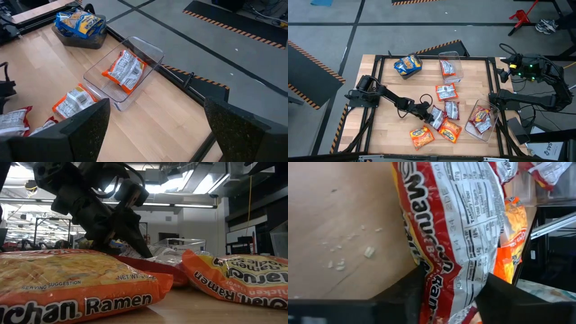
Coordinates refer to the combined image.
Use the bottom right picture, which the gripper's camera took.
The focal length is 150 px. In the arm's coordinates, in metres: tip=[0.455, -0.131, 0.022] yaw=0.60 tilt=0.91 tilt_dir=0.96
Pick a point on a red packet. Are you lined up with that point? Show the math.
Red packet: pixel (459, 229)
Spot straight below the gripper: (428, 266)
Error right in the image ≈ -0.028 m (measured in the arm's xy plane; from this camera angle, the point appears right of the landing spot)
Error up in the image ≈ 0.029 m
Image right, in the arm's axes = (cos(yaw), sin(yaw)) = (cos(0.60), sin(0.60)) = (0.825, 0.565)
Image up, in the arm's axes = (-sin(yaw), cos(yaw)) = (-0.565, 0.825)
Move = error right × image right + error up × image up = -0.028 × (0.825, 0.565) + 0.029 × (-0.565, 0.825) = (-0.039, 0.008) m
Target = tip + move = (0.455, -0.131) + (-0.039, 0.008) = (0.416, -0.123) m
Length of the move = √((-0.039)² + 0.008²) = 0.040 m
Lined up (within 0.02 m)? 0.040 ≥ 0.02, so no
